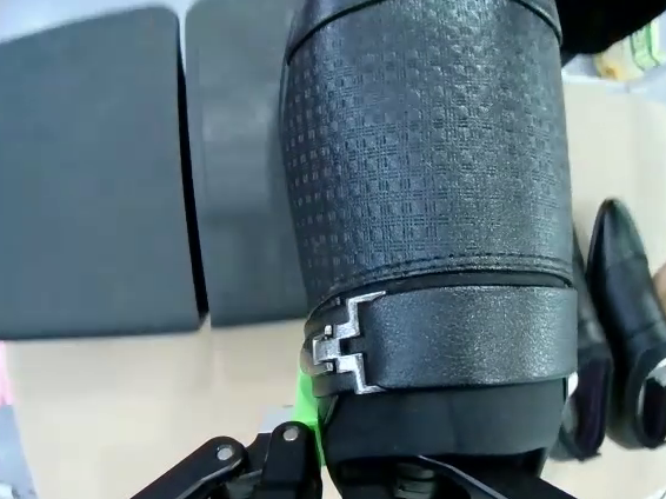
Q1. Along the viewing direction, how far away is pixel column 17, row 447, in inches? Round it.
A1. Somewhere near 44 in.

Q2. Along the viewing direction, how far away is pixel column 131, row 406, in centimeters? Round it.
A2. Pixel column 131, row 406 sits about 36 cm away.

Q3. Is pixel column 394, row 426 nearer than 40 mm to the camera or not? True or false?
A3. false

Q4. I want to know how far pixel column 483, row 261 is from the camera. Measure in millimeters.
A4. Around 88 mm.

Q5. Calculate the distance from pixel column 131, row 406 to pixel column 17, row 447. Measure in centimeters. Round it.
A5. Estimated: 134 cm.

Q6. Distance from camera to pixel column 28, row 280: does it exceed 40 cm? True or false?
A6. false

